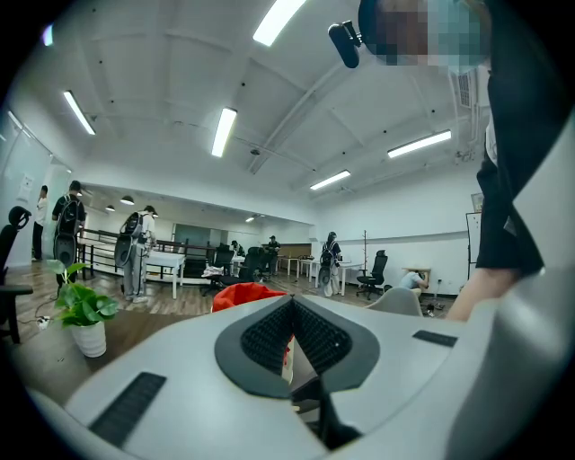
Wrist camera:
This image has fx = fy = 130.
The actual distance between the point at <340, 196> and the point at <401, 210> is close to 2.03 metres.
The point at <322, 284> sits 3.03 metres from the camera.
Looking through the camera, the point at <340, 196> is about 4.45 metres away.
From the camera's viewpoint, the farther of the point at <301, 146> and the point at <302, 161> is the point at <302, 161>.
The vector from the point at <302, 161> to the point at <392, 185> has a length of 2.55 metres.
